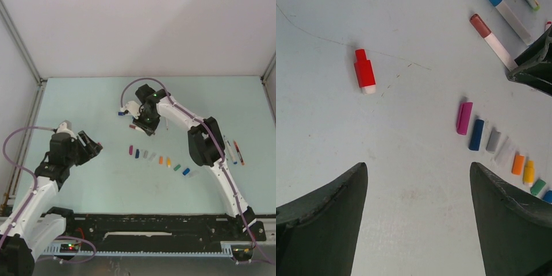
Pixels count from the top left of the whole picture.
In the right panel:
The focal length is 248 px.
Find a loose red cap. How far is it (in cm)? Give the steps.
Position in the image: (363, 70)
Opposite edges: (359, 48), (369, 93)
Span in the image = sqrt((369 - 359)^2 + (93 - 48)^2) = 46 px
Real span ≈ 4.1 cm
Distance from the camera = focal length * real span / span in the image = 248 * 4.1 / 46 = 22.1 cm
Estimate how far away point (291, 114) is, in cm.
20.5
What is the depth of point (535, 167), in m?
0.42
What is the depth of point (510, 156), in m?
0.37
